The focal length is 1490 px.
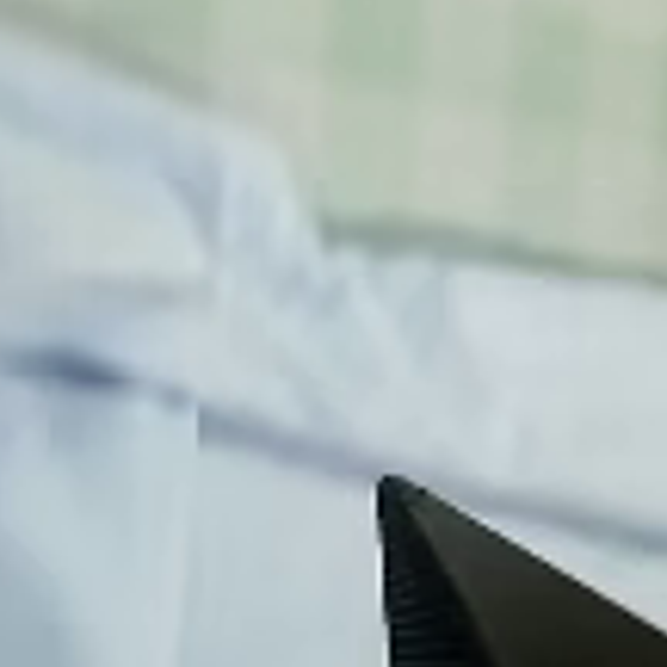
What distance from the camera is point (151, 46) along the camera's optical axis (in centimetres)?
36.5

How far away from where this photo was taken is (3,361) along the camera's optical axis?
339 millimetres

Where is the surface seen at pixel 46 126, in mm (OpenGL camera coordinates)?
(-67, 49, -344)

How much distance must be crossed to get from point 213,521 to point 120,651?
4.1cm

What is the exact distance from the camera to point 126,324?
14.29 inches

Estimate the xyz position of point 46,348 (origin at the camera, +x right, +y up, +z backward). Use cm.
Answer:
(-6.8, -0.4, -34.7)

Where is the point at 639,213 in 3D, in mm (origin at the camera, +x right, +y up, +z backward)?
(101, 40, -501)

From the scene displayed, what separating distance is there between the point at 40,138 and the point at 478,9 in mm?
161

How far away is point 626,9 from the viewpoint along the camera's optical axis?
0.496 meters

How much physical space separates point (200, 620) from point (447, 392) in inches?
4.06

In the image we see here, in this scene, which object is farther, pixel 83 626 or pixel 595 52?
pixel 595 52

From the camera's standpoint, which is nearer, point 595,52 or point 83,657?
point 83,657

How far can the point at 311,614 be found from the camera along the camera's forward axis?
1.354ft

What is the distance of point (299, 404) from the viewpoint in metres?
0.404

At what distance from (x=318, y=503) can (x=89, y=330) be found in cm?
9.1

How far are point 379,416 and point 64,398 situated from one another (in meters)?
0.106

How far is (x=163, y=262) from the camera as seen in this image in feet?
1.212

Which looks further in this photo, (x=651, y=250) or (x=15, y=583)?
(x=651, y=250)

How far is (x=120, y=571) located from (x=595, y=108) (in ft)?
0.734

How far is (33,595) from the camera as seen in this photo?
13.80 inches

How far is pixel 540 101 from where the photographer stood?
18.37 inches
